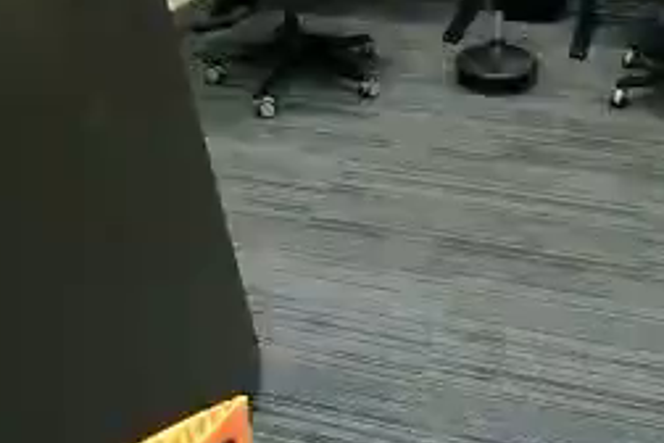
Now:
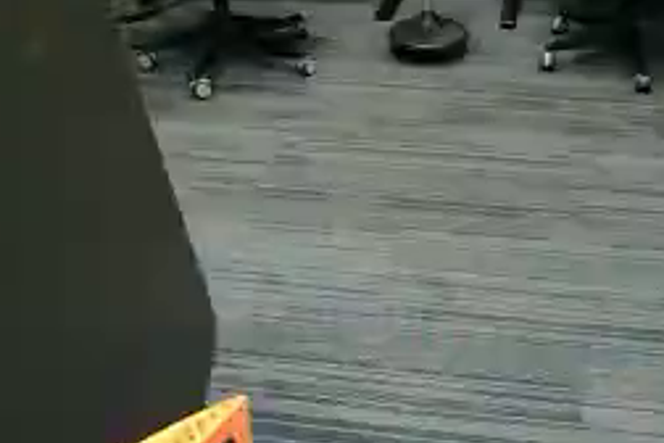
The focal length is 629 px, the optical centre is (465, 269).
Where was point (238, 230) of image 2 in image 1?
[288, 263]
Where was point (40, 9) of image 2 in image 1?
[108, 72]
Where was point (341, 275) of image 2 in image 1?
[392, 321]
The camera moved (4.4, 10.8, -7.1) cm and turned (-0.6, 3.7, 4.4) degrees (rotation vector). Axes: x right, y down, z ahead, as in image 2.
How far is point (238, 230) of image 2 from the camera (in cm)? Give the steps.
In image 1: (288, 263)
Lens distortion: small
Corrected for the turn = (288, 263) rotated by (0.6, -3.7, -4.4) degrees = (243, 272)
Disparity in y = 272 - 230 = 42 px
Pixels from centre = 272 - 269 = 3 px
Depth = (focal length · move down - pixels from centre · move ahead) / disparity = (629 · 10.8 - 3 · (-7.1)) / 42 = (6793.2 - (-21.3)) / 42 = 6814.5 / 42 = 162.2 cm
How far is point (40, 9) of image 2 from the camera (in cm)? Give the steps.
In image 1: (108, 72)
Lens distortion: small
Corrected for the turn = (108, 72) rotated by (0.6, -3.7, -4.4) degrees = (36, 87)
Disparity in y = 87 - 9 = 78 px
Pixels from centre = 87 - 269 = -182 px
Depth = (focal length · move down - pixels from centre · move ahead) / disparity = (629 · 10.8 - (-182) · (-7.1)) / 78 = (6793.2 - 1292.2) / 78 = 5501 / 78 = 70.5 cm
